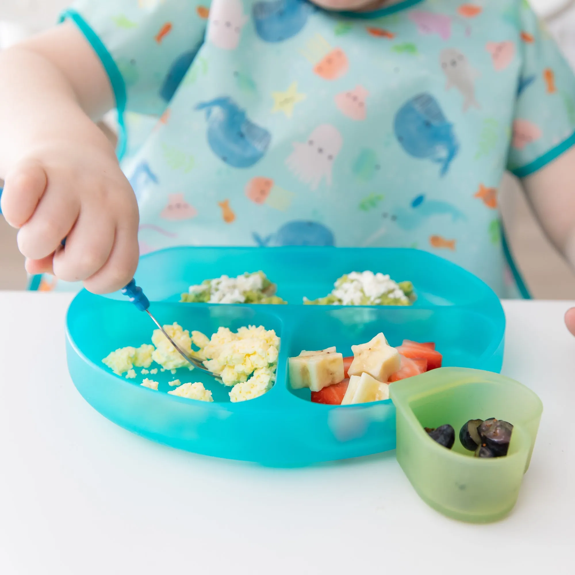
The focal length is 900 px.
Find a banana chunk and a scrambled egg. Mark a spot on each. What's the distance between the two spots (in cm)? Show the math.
Banana chunk: pixel (375, 359), depth: about 40.9 cm
Scrambled egg: pixel (238, 352), depth: about 43.1 cm
Offset in the image plane: about 6.4 cm
Depth offset = 43.1 - 40.9 = 2.2 cm
Straight-line distance = sqrt(offset in the image plane^2 + depth offset^2) = sqrt(6.4^2 + 2.2^2) = 6.8 cm
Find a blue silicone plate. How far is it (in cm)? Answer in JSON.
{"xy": [298, 330], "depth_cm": 46.6}
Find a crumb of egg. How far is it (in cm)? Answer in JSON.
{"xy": [192, 392], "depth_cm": 40.6}
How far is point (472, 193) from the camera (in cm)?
64.9
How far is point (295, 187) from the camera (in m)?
0.636
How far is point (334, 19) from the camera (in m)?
0.627
